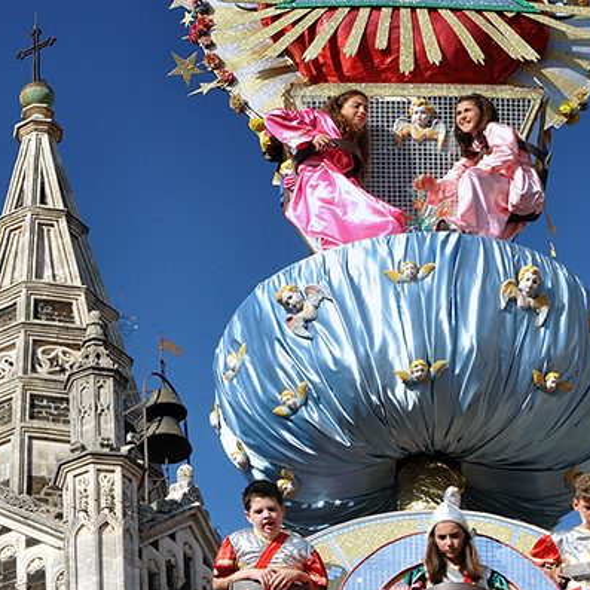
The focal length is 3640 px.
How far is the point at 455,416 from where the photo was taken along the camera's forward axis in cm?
2038

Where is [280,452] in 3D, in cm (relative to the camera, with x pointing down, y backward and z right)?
(90, -2082, -8)

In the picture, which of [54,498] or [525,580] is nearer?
[525,580]

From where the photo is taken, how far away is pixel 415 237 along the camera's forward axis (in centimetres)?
2075

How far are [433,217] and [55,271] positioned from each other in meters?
33.3

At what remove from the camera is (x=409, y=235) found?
20760 millimetres

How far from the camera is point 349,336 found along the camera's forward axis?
20.5 metres

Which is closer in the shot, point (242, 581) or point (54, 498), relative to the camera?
point (242, 581)

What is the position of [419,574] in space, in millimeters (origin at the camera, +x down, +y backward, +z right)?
(1522, -19840, 680)

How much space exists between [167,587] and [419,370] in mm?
28852

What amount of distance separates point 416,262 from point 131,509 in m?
28.3

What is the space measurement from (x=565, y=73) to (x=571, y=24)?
0.32 m

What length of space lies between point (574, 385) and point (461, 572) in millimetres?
1470

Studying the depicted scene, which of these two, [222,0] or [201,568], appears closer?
[222,0]

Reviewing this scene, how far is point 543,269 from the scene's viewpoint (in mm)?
20668

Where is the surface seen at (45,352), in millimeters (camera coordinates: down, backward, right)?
(841, -52851, -3628)

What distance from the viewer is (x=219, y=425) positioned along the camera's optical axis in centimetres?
2122

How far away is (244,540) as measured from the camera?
2008 centimetres

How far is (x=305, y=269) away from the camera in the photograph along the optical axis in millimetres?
20832

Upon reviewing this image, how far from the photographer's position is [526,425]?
2049 cm

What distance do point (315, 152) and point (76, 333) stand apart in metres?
31.5
